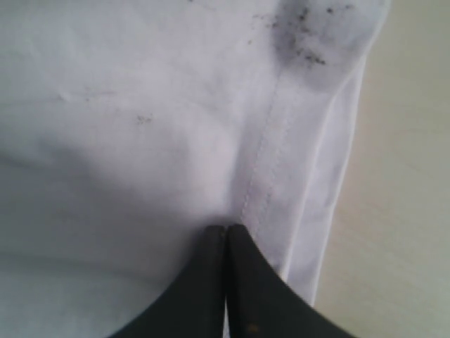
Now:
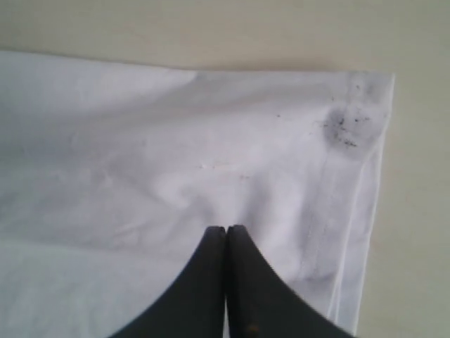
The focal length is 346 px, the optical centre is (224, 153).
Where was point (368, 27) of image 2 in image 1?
out of view
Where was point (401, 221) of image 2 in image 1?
[380, 186]
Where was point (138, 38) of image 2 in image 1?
out of view
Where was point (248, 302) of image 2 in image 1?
on the gripper
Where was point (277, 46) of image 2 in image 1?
out of view
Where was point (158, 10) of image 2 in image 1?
out of view
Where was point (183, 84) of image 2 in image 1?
out of view
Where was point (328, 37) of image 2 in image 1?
out of view
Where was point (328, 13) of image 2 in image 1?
out of view
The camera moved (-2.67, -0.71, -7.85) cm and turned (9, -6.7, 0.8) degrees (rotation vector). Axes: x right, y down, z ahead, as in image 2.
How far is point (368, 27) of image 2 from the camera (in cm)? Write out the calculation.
Match in image 1: out of view, so can't triangulate
Depth by eye ≈ 21.3 cm
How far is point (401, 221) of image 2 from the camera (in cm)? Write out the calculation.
Match in image 1: (380, 186)
Lens distortion: small
Without the rotation = (380, 186) rotated by (-9, 6.7, -0.8) degrees = (438, 243)
Shift in x = 438 - 401 = 37 px
Pixels from centre = 438 - 224 = 214 px
Depth = (focal length · move right - pixels from centre · move ahead) / shift = (346 · (-2.67) - 214 · (-7.85)) / 37 = (-923.82 - (-1679.9)) / 37 = 756.08 / 37 = 20.4 cm
